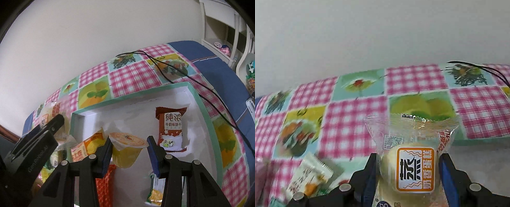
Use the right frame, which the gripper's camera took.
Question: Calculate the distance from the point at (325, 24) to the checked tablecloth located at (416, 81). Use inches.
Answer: About 9.8 in

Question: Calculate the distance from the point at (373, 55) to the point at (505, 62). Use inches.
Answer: About 14.5 in

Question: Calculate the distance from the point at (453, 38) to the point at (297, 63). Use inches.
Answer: About 15.5 in

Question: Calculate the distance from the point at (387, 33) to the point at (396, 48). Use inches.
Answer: About 1.7 in

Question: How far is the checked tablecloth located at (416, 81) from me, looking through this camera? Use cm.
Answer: About 32.6 cm

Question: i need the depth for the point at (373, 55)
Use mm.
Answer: About 365 mm

